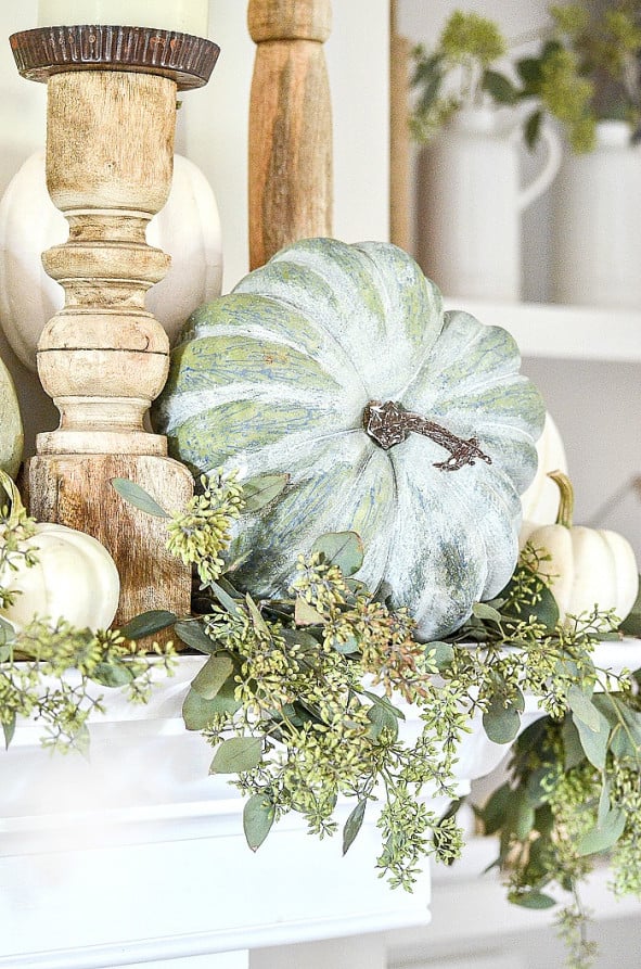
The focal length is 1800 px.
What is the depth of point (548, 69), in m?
1.741
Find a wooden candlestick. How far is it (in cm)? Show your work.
Pixel: (111, 291)
Edge pixels: (106, 30), (115, 621)
Apparent span = √((115 − 106)² + (621 − 30)²) = 591 px
Actual span ≈ 28.1 cm
Depth = focal length × actual span ÷ apparent span = 1800 × 28.1 ÷ 591 = 85.6 cm
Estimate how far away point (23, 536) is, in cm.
77.2
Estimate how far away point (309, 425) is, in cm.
86.9
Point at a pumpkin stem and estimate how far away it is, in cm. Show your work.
Pixel: (407, 422)
Edge pixels: (363, 411), (491, 461)
Apparent span = √((491 − 363)² + (461 − 411)²) = 137 px
Actual span ≈ 6.7 cm
Depth = focal length × actual span ÷ apparent span = 1800 × 6.7 ÷ 137 = 88.0 cm
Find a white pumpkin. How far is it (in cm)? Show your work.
Pixel: (542, 483)
Edge pixels: (522, 546), (551, 415)
Apparent span = √((551 − 522)² + (546 − 415)²) = 134 px
Actual span ≈ 8.4 cm
Depth = focal length × actual span ÷ apparent span = 1800 × 8.4 ÷ 134 = 112.8 cm
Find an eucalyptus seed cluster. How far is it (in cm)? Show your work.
Pixel: (206, 525)
Edge pixels: (201, 579), (228, 475)
Apparent span = √((228 − 201)² + (579 − 475)²) = 107 px
Actual span ≈ 4.9 cm
Depth = focal length × actual span ÷ apparent span = 1800 × 4.9 ÷ 107 = 82.4 cm
